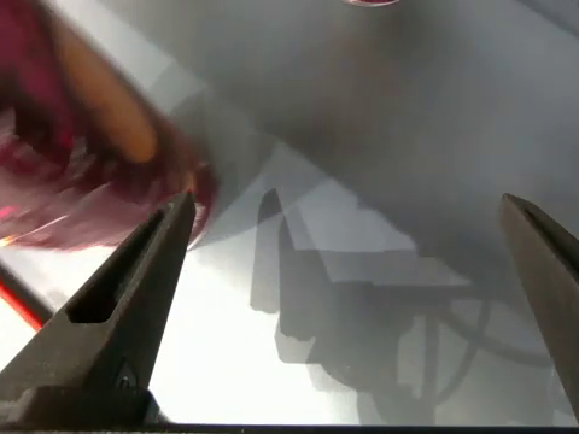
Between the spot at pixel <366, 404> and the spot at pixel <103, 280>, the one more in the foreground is the spot at pixel <103, 280>.
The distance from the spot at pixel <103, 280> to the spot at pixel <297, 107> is 17 centimeters.
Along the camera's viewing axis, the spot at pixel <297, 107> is 23 centimeters out.
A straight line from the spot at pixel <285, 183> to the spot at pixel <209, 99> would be 7 centimeters long.
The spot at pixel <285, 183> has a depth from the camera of 22 centimeters.
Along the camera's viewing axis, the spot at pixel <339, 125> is 23 centimeters out.
